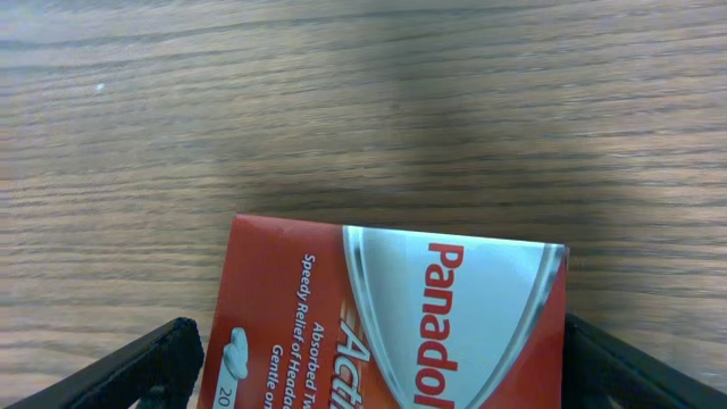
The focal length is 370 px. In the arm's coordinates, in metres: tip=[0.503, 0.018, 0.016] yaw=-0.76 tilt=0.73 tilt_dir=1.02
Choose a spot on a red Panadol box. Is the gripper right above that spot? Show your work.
Red Panadol box: at (377, 318)
Going straight down, the gripper lands at: (362, 334)
Offset right in the picture ≈ 0.006 m
Offset up in the picture ≈ 0.005 m
Picture right, in the arm's axes = (cos(yaw), sin(yaw)) = (cos(-0.76), sin(-0.76)) = (0.725, -0.689)
Picture up, in the arm's axes = (-sin(yaw), cos(yaw)) = (0.689, 0.725)
Move = offset right × picture right + offset up × picture up = 0.006 × (0.725, -0.689) + 0.005 × (0.689, 0.725) = (0.008, -0.001) m
Target = tip + move = (0.503, 0.018) + (0.008, -0.001) = (0.511, 0.017) m
Length of the move = √(0.008² + (-0.001)²) = 0.008 m
Lined up (within 0.02 m)? 0.008 < 0.02, so yes
